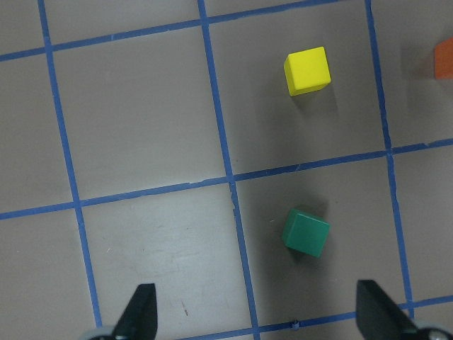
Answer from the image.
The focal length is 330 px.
Question for the scene: gripper goes 0.7 metres ahead in its facing direction — is the yellow block at (307, 74) still beyond it?
1: No 2: Yes
1
The green block at (306, 231) — how far ahead of the fingertips along the approach axis?
1: 0.284 metres 2: 0.061 metres 3: 0.131 metres
1
The green block at (306, 231) is to the right of the end effector, true?
1: Yes 2: No
1
am i left of the yellow block at (307, 74)
1: No 2: Yes
2
